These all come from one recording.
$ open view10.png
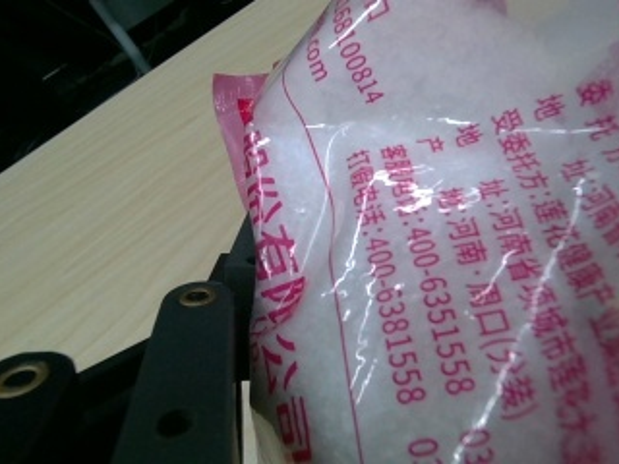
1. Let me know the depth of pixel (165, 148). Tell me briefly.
Measured from the camera, pixel (165, 148) is 0.339 metres away.
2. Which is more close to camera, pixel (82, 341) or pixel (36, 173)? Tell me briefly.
Of pixel (82, 341) and pixel (36, 173), the lower depth value goes to pixel (82, 341).
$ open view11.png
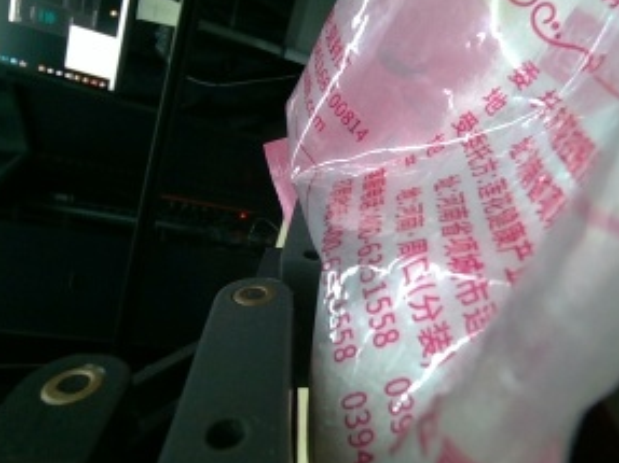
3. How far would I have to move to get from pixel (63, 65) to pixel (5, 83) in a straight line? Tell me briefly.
As the crow flies, pixel (63, 65) to pixel (5, 83) is 0.258 metres.
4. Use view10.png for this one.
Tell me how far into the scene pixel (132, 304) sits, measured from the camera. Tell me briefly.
The estimated depth of pixel (132, 304) from the camera is 0.259 metres.
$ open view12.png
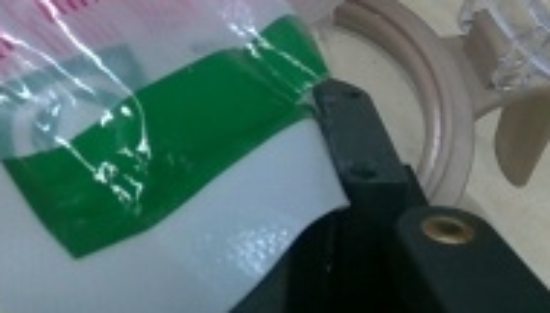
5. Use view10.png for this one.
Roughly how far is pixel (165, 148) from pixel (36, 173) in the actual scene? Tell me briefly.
Pixel (165, 148) and pixel (36, 173) sit about 0.137 metres from each other.
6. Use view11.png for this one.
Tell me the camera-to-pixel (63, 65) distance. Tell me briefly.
The camera is separated from pixel (63, 65) by 1.592 metres.
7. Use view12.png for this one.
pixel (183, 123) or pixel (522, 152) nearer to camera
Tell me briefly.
Between pixel (522, 152) and pixel (183, 123), the nearer to the camera turns out to be pixel (183, 123).
